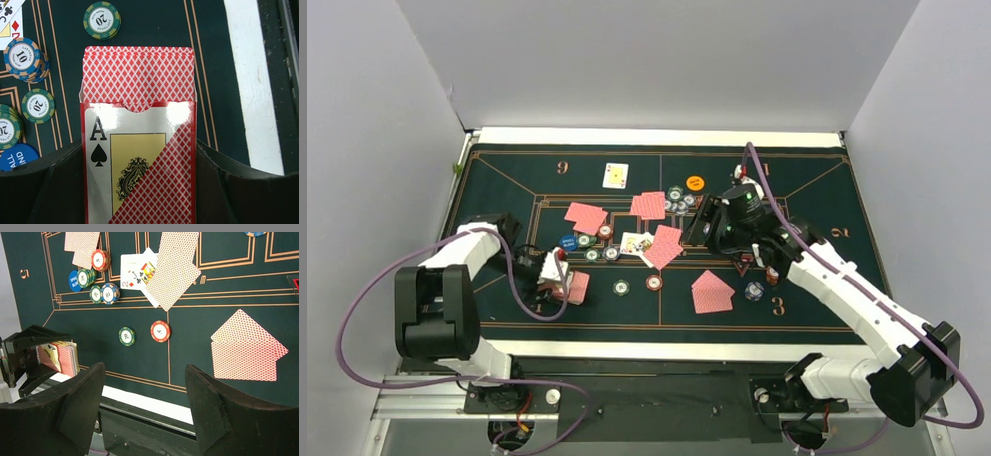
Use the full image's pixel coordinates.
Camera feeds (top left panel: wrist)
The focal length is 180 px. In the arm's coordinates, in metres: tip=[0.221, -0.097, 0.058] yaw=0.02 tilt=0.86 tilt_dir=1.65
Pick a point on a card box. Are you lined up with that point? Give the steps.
Card box: pixel (140, 158)
Going straight down, the gripper lands at: (147, 128)
Error right in the picture ≈ 0.005 m (measured in the arm's xy plane; from this camera angle, the point appears left of the landing spot)
Error up in the picture ≈ -0.005 m
Picture right, in the arm's axes = (cos(yaw), sin(yaw)) = (cos(0.02), sin(0.02)) = (1.000, 0.020)
Picture up, in the arm's axes = (-sin(yaw), cos(yaw)) = (-0.020, 1.000)
Move = error right × picture right + error up × picture up = 0.005 × (1.000, 0.020) + (-0.005) × (-0.020, 1.000) = (0.005, -0.005) m
New position = tip + move = (0.221, -0.097) + (0.005, -0.005) = (0.226, -0.102) m
Length of the move = √(0.005² + (-0.005)²) = 0.007 m
Lined up (within 0.02 m)? 0.007 < 0.02, so yes
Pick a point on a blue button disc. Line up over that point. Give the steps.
Blue button disc: pixel (18, 157)
Going straight down, the gripper lands at: (147, 128)
Error right in the picture ≈ -0.147 m
Error up in the picture ≈ -0.036 m
Picture right, in the arm's axes = (cos(yaw), sin(yaw)) = (cos(0.02), sin(0.02)) = (1.000, 0.020)
Picture up, in the arm's axes = (-sin(yaw), cos(yaw)) = (-0.020, 1.000)
Move = error right × picture right + error up × picture up = -0.147 × (1.000, 0.020) + (-0.036) × (-0.020, 1.000) = (-0.146, -0.039) m
New position = tip + move = (0.221, -0.097) + (-0.146, -0.039) = (0.075, -0.136) m
Length of the move = √((-0.146)² + (-0.039)²) = 0.151 m
Lined up before the move (within 0.02 m)? 0.151 ≥ 0.02, so no
